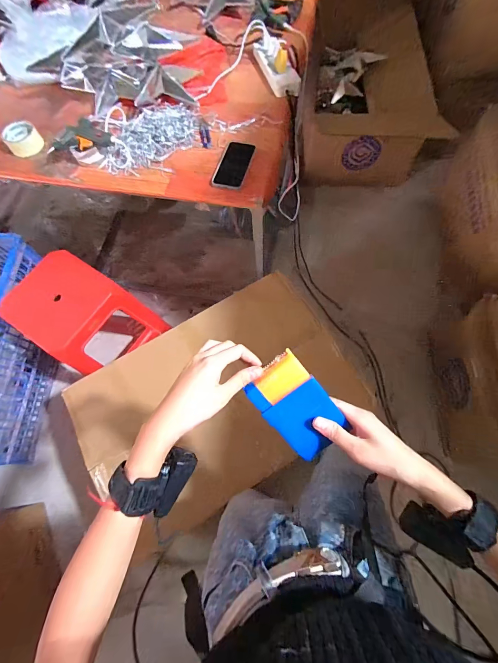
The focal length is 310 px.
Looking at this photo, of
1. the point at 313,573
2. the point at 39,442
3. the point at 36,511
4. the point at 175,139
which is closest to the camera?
the point at 313,573

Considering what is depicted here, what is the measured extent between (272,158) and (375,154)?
118.6cm

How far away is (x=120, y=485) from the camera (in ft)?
0.95

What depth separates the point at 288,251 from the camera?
1.58 meters

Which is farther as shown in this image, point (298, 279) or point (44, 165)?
point (298, 279)

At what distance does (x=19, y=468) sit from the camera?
1334 mm

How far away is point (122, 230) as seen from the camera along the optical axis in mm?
1515

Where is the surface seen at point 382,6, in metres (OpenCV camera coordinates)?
(0.673, -1.647, 1.559)

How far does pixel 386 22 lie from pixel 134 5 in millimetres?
1335

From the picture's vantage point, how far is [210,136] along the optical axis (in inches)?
33.53

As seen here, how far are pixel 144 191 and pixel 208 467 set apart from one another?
2.864 ft

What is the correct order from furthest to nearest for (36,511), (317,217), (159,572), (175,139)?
(317,217) → (36,511) → (159,572) → (175,139)

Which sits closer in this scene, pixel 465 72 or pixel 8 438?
pixel 8 438

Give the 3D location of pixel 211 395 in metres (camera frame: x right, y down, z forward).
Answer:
(-0.040, 0.069, 0.331)

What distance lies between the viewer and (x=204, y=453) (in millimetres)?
1059

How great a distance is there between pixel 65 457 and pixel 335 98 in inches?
96.70

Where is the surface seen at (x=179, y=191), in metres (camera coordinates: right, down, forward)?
(-0.175, -0.353, 0.778)

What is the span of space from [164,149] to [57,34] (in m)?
0.58

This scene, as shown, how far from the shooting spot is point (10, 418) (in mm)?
1236

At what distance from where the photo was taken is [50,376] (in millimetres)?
1434

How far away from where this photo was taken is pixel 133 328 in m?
1.48

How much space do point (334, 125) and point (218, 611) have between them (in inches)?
93.62

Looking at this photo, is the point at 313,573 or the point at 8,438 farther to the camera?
the point at 8,438
